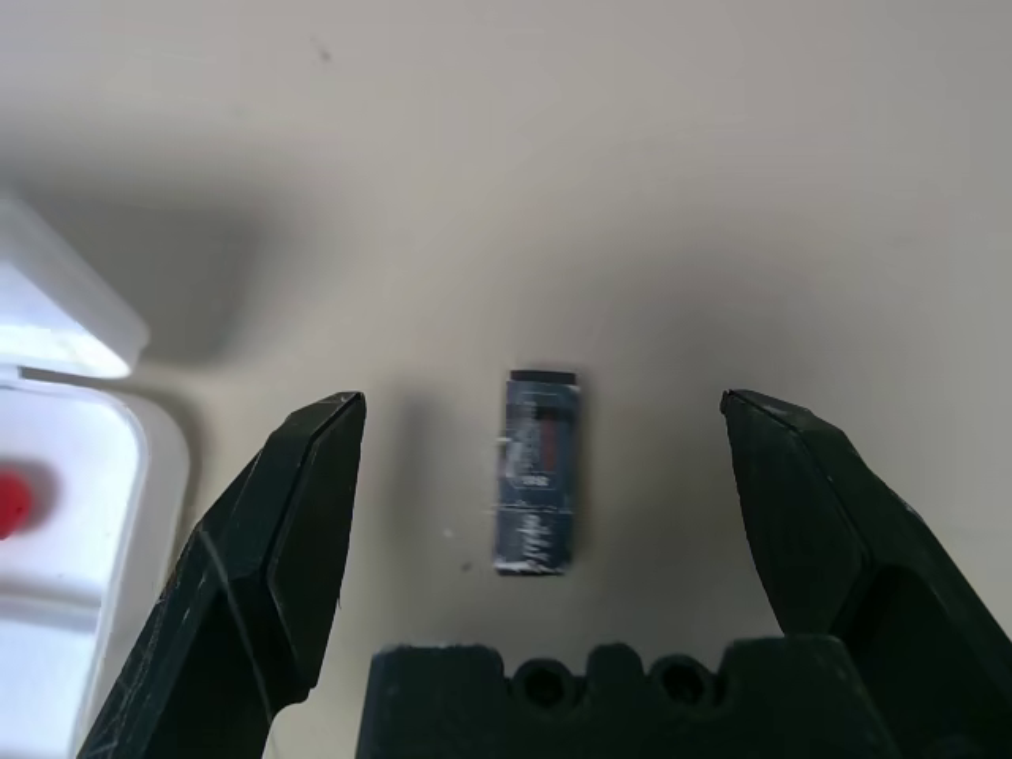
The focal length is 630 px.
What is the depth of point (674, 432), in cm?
14.0
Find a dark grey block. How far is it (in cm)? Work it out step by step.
Location: (538, 472)
Endpoints: (534, 574), (542, 370)
Size in the image = sqrt((542 - 534)^2 + (574 - 370)^2) = 204 px
True size ≈ 4.1 cm
Distance = focal length * true size / size in the image = 630 * 4.1 / 204 = 12.7 cm
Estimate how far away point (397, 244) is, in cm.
14.8
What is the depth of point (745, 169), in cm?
14.9
